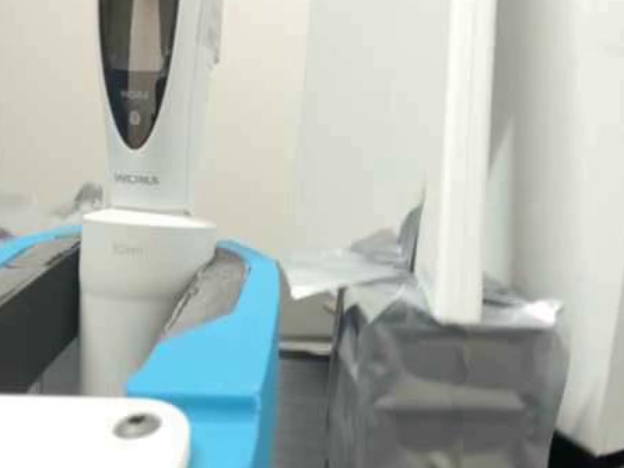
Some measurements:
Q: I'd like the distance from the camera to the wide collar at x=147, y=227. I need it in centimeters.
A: roughly 11.5 cm
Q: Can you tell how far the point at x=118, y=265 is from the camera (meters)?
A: roughly 0.117 m
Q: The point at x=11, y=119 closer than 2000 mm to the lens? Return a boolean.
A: true
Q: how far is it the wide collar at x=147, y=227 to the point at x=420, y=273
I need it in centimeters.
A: roughly 20.6 cm
